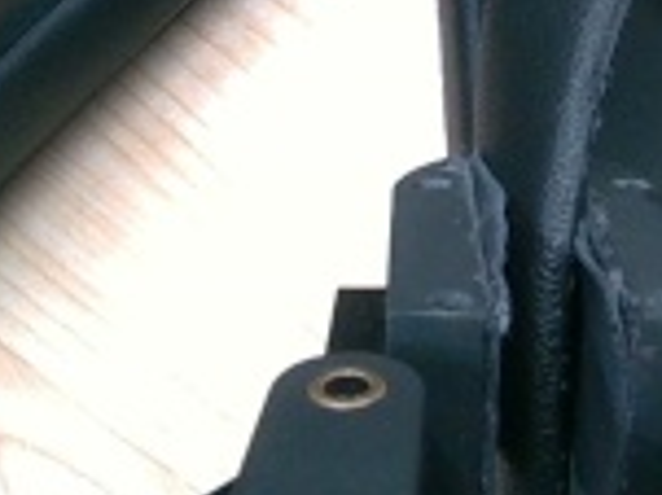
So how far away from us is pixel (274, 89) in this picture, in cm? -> Approximately 17.1 centimetres
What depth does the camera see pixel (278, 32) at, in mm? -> Approximately 175 millimetres
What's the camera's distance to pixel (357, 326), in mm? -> Approximately 86 millimetres
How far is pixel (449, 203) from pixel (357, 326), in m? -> Approximately 0.015 metres
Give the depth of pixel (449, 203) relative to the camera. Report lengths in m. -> Approximately 0.091 metres
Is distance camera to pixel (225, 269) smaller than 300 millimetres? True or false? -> True
